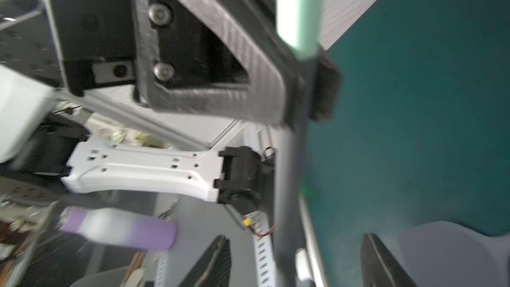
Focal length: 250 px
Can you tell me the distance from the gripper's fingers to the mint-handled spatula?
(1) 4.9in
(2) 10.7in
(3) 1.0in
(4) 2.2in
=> (2)
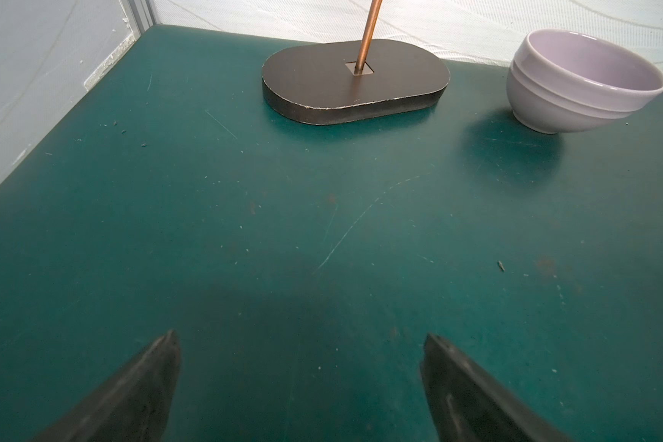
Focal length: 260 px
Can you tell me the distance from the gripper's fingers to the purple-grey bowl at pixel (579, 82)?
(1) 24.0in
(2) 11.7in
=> (2)
